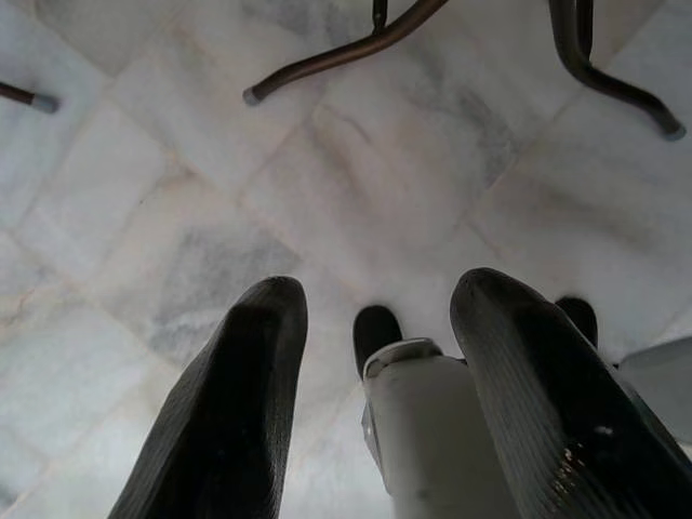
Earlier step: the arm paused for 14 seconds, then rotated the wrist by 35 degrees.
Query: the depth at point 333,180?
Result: 26.7 in
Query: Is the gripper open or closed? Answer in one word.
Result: Open
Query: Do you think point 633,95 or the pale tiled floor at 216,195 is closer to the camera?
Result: point 633,95
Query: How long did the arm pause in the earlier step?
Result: The arm paused for 14 seconds.
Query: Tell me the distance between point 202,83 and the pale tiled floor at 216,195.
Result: 7.2 in
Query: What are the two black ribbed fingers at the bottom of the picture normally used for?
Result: Gripping and holding objects
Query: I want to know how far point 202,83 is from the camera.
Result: 27.5 in
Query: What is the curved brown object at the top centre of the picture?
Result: It is a curved metal leg with a grey tip, like the leg of a piece of furniture.
